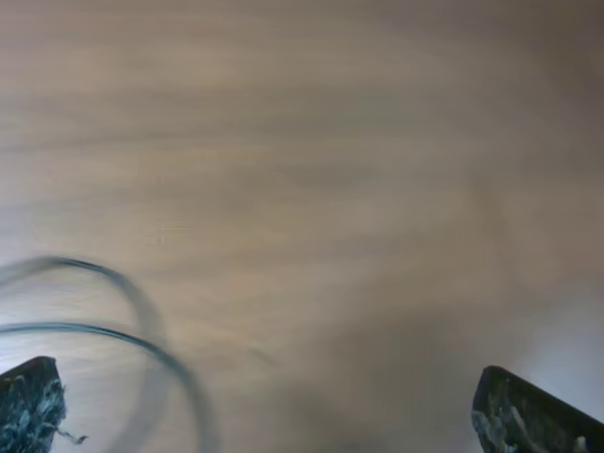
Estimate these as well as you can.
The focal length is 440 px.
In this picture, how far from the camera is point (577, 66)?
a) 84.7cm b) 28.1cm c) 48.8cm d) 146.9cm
c)

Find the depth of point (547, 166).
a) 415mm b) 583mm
a)

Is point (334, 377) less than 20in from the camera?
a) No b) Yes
b)

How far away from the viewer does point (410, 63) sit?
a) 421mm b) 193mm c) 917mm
a)

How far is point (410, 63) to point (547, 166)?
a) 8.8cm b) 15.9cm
b)

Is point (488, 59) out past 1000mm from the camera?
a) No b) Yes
a)

